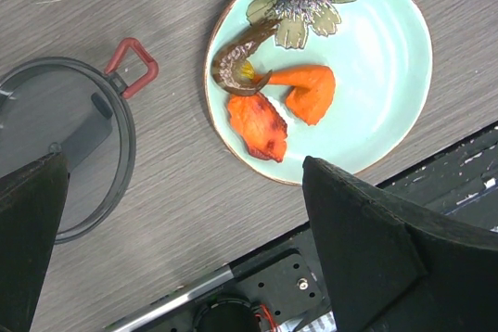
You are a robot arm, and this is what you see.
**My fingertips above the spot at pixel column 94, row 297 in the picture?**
yes

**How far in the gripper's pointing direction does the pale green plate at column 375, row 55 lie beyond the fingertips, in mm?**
about 185 mm

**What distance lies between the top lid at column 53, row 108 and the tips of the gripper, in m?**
about 0.230 m

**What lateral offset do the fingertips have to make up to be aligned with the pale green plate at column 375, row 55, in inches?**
6.5 in to the right

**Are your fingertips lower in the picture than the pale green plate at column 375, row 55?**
yes

